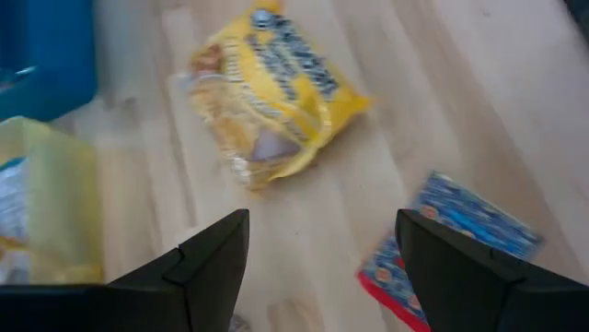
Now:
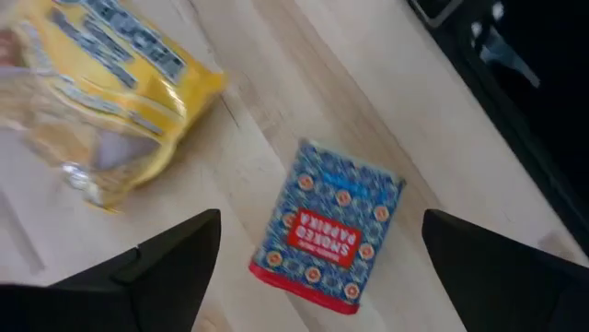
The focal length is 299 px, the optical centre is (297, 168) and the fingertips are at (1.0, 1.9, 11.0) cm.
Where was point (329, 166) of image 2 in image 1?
[458, 204]
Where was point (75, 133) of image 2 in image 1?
[244, 128]
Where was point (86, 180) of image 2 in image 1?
[243, 166]
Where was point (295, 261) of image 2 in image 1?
[402, 283]
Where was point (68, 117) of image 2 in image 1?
[242, 115]
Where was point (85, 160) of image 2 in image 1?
[246, 150]
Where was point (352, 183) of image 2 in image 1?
[479, 226]
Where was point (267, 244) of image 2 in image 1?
[379, 260]
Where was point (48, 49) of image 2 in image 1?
[240, 62]
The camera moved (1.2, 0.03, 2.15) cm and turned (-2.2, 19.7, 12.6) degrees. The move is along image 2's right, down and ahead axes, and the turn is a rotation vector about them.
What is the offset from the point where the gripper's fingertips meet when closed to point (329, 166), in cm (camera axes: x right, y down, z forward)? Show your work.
In image 1: (458, 204)
Lens distortion: small
With the camera's turn undone = (458, 204) rotated by (2.2, -19.7, -12.6) degrees = (345, 168)
Disparity in x = 345 − 329 = 16 px
Pixels from centre = 345 − 297 = 48 px
Depth = (focal length × move right − pixels from centre × move ahead) / disparity = (299 × 1.2 − 48 × 2.15) / 16 = (358.8 − 103.2) / 16 = 255.6 / 16 = 16.0 cm
Right of the camera = (x − centre x) × depth / focal length = (329 − 297) × 16.0 / 299 = 1.7 cm
Down from the camera = (y − centre y) × depth / focal length = (166 − 168) × 16.0 / 299 = -0.1 cm
Offset = (right, down, depth) − fingertips = (1.7, -0.1, 16.0) − (1.0, 1.9, 11.0) = (0.7, -2.0, 5.0) cm
Between the fingers? no
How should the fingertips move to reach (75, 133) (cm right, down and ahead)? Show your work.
In image 1: (244, 128)
Lens distortion: small
With the camera's turn undone = (244, 128) rotated by (2.2, -19.7, -12.6) degrees = (116, 137)
Disparity in x = 116 − 75 = 41 px
Pixels from centre = 116 − 297 = -181 px
Depth = (focal length × move right − pixels from centre × move ahead) / disparity = (299 × 1.2 − (-181) × 2.15) / 41 = (358.8 − (-389.15)) / 41 = 747.95 / 41 = 18.2 cm
Right of the camera ≈ -13.7 cm
Down from the camera ≈ -2.2 cm
Offset = (right, down, depth) − fingertips = (-13.7, -2.2, 18.2) − (1.0, 1.9, 11.0) = (-14.7, -4.1, 7.2) cm
Between the fingers? no
